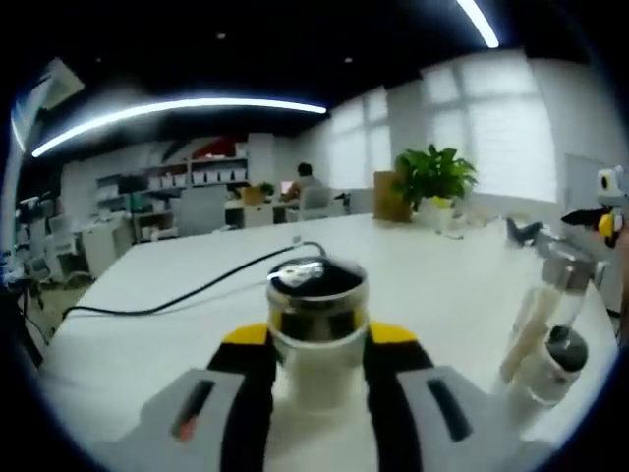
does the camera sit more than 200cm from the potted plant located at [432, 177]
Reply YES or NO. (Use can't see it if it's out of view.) NO
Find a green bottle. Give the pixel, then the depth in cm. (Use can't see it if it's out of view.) can't see it
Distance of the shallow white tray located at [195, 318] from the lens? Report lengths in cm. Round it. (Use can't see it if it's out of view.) can't see it
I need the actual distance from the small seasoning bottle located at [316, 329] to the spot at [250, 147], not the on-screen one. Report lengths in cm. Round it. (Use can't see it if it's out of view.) approximately 539cm
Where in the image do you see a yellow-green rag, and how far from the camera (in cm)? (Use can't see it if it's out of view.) can't see it
